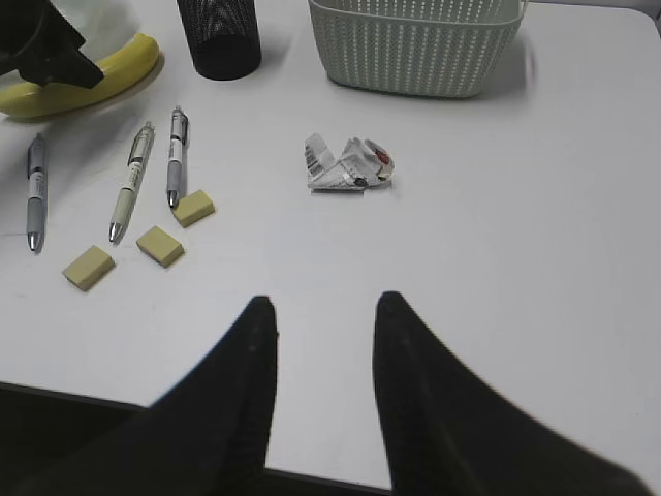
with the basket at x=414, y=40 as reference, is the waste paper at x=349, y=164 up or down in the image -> down
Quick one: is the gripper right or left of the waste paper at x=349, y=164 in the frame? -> left
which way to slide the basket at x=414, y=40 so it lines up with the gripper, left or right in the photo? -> left
